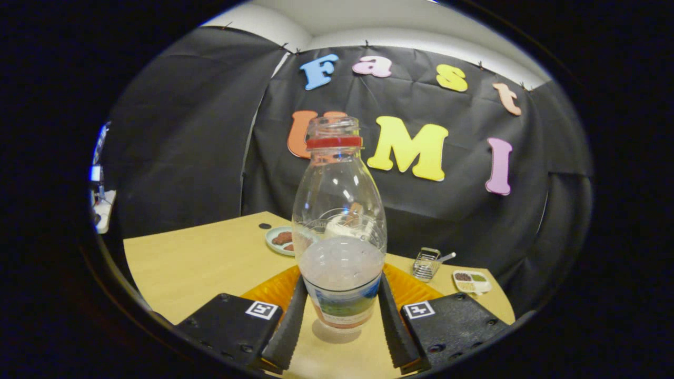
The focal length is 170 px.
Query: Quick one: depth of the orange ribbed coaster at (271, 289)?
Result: Approximately 3.7 inches.
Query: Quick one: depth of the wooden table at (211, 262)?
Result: Approximately 13.9 inches.
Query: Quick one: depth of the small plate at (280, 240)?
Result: Approximately 21.4 inches.
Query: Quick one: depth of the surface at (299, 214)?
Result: Approximately 3.8 inches.
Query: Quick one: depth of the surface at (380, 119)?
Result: Approximately 28.1 inches.
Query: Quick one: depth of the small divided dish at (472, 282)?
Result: Approximately 14.9 inches.
